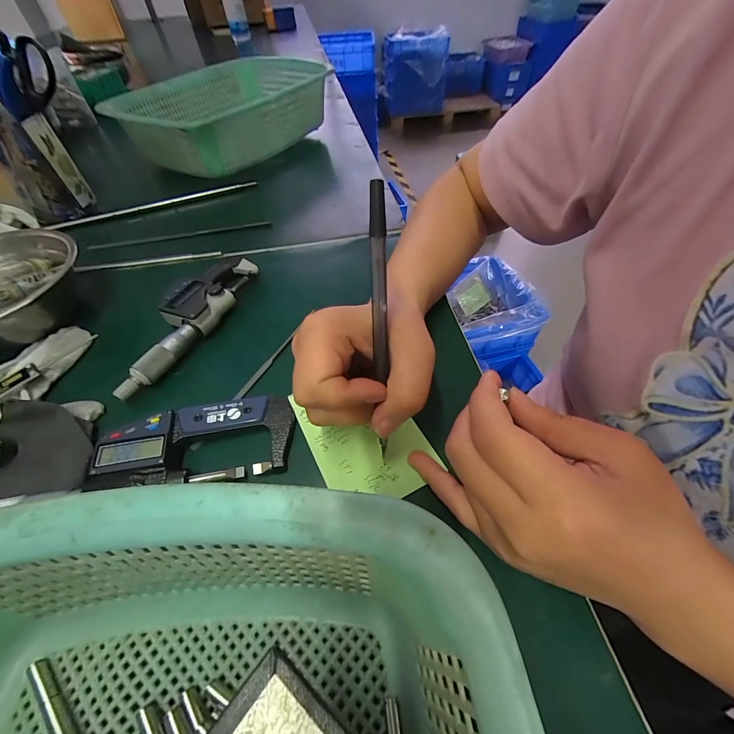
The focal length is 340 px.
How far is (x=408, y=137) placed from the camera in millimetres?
2285

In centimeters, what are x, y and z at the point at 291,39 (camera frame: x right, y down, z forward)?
(-24.8, -107.3, 110.5)

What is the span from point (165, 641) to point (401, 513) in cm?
13.0

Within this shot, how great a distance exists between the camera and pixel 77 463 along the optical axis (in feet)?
0.67

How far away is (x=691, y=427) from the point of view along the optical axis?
16.9 cm

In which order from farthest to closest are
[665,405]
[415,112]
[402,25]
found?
[415,112] → [402,25] → [665,405]

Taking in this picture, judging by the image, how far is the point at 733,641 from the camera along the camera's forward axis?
0.425ft

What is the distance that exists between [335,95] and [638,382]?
79.4 centimetres

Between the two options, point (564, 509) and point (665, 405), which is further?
point (665, 405)

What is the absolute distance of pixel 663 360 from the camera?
6.80 inches

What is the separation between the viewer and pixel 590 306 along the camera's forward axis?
0.21 m

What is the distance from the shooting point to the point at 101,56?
0.68m

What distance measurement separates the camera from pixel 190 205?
1.377 feet

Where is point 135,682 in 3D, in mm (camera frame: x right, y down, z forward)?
(-96, 131, 140)

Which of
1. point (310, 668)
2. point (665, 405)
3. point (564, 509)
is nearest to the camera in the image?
point (564, 509)

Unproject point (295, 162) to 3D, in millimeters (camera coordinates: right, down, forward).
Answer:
(-107, -304, 501)

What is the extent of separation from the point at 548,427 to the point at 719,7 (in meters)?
0.18

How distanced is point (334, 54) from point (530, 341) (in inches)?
63.72

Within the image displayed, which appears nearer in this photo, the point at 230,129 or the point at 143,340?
the point at 143,340

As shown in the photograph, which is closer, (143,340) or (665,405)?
(665,405)

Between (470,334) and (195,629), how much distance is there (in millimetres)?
792

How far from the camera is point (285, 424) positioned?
215mm

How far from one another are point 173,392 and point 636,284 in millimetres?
301
